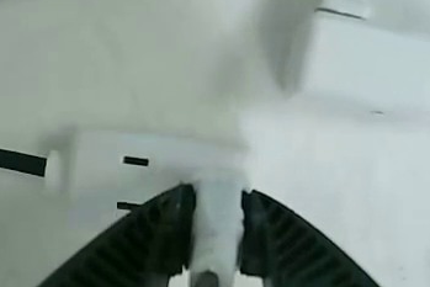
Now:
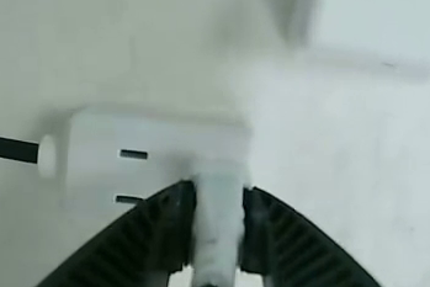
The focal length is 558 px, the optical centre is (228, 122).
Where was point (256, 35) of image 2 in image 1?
[254, 84]
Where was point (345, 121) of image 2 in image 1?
[339, 167]
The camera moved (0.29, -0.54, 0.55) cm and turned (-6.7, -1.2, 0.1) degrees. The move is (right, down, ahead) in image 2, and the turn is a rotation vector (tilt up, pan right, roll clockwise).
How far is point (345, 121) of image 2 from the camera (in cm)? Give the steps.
Match in image 1: (339, 167)
Lens distortion: small
Corrected for the turn = (339, 167) rotated by (6.7, 1.2, -0.1) degrees = (351, 101)
Shift in y = 101 - 121 = -20 px
Pixels from centre = 101 - 122 = -21 px
Depth = (focal length · move down - pixels from centre · move ahead) / shift = (558 · (-0.54) - (-21) · 0.55) / (-20) = (-301.32 - (-11.55)) / (-20) = -289.77 / (-20) = 14.5 cm
